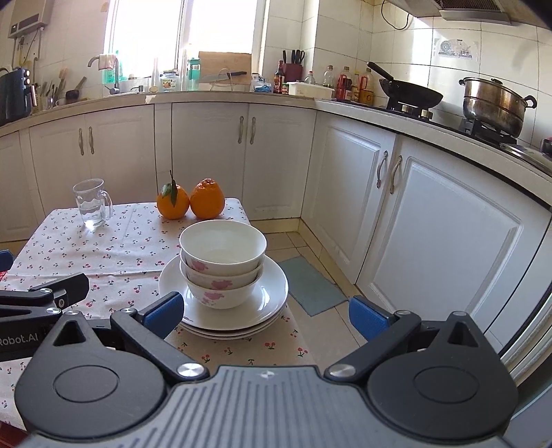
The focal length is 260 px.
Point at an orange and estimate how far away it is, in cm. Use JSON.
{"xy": [206, 198], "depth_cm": 55.9}
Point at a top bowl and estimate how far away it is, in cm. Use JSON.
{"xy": [225, 247], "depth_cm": 34.7}
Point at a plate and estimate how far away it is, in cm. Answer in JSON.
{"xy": [269, 296], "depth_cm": 36.0}
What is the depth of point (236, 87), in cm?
142.4
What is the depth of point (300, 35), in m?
1.398
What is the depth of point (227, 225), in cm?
35.8
